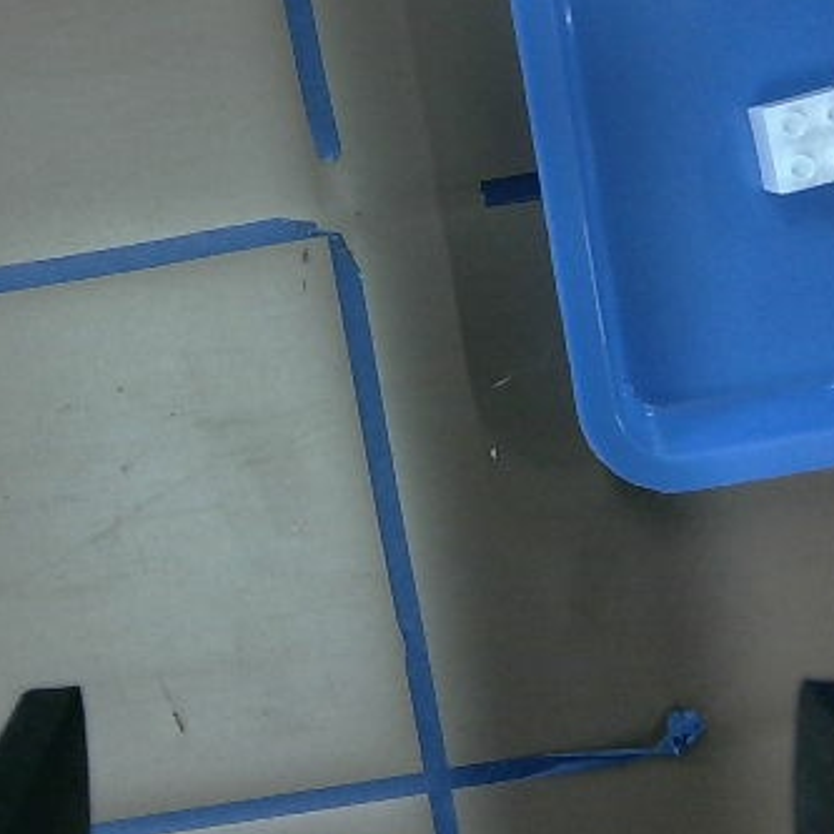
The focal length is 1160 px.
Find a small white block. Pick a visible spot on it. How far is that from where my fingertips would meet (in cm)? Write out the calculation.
Where the fingertips would meet: pixel (447, 696), depth ≈ 16.0 cm
Small white block: pixel (810, 144), depth ≈ 41.6 cm
Ahead = object depth - fingertip depth = 41.6 - 16.0 = 25.6 cm
Right of the fingertips ≈ 15.0 cm
Down from the fingertips ≈ -10.6 cm
Distance = sqrt(ahead^2 + right^2 + down^2) = sqrt(25.6^2 + 15.0^2 + (-10.6)^2) = 31.5 cm
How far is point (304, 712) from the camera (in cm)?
48.0
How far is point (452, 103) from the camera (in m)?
0.44
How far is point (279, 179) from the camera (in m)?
0.44
